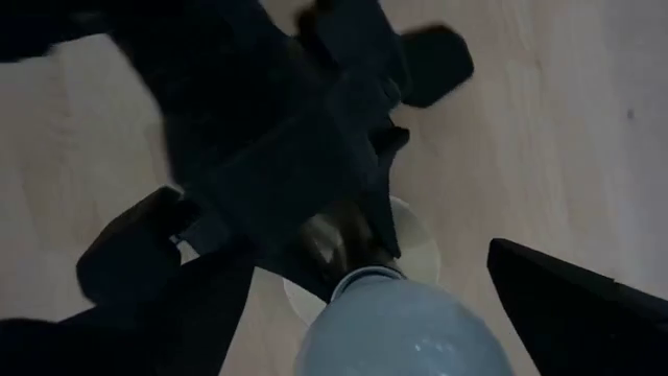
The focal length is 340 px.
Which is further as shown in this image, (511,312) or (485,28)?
(485,28)

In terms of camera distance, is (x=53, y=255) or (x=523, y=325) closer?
(x=523, y=325)

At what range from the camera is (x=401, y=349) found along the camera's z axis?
0.268 ft

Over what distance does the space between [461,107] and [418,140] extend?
36 mm

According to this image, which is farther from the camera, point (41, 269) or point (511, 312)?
point (41, 269)

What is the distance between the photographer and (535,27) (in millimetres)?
218

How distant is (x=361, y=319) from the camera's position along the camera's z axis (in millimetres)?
89

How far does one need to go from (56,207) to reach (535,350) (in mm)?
271

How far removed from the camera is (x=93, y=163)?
21.9 centimetres

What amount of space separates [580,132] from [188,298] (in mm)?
252

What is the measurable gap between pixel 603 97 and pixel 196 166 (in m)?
0.258

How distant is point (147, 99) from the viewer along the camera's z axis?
21.7cm

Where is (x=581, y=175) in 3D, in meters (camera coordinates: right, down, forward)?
(0.164, -0.009, 0.223)

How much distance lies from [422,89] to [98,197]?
212mm

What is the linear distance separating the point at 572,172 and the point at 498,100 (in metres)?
0.069

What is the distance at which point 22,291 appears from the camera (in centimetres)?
22.2

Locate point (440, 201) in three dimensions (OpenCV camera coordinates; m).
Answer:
(0.069, 0.007, 0.223)

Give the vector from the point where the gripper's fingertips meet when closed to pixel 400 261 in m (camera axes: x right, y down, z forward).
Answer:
(0.032, 0.029, 0.115)

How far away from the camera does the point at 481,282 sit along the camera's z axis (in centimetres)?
22.5

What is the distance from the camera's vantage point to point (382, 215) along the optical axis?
18.0 cm

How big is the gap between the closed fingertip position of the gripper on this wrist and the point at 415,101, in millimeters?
72

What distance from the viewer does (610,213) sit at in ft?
0.734

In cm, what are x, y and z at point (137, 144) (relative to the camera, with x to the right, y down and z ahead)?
(-12.9, -2.9, 21.8)

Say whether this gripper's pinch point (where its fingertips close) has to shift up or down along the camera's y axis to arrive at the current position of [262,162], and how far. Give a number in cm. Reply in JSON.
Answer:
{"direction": "up", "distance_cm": 2.5}

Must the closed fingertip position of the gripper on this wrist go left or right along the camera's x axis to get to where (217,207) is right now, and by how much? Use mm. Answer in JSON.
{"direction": "left", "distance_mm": 39}
